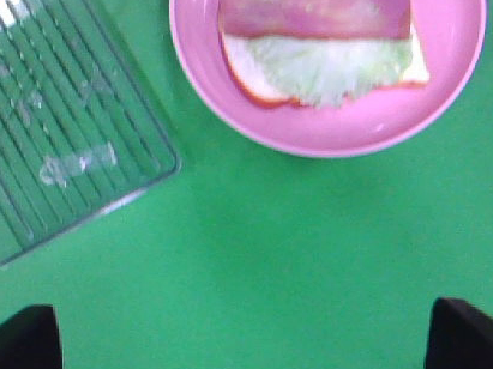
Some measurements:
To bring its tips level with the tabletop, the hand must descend 29 cm.
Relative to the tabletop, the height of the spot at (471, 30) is 3 cm.
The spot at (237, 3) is 3 cm above the tabletop.
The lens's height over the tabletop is 41 cm.
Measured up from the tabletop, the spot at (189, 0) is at 2 cm.
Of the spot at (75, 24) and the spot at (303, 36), the spot at (303, 36) is higher.
